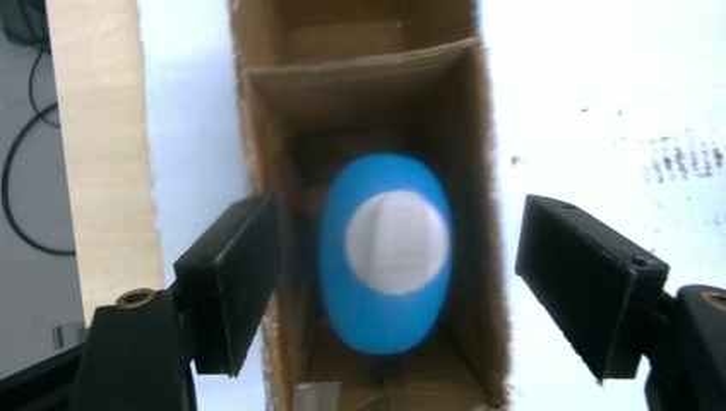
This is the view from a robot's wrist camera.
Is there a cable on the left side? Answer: Yes, a black one.
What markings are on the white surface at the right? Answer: It has small dark smudges and specks.
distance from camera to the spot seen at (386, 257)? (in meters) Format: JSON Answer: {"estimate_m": 0.120}
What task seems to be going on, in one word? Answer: Grasping
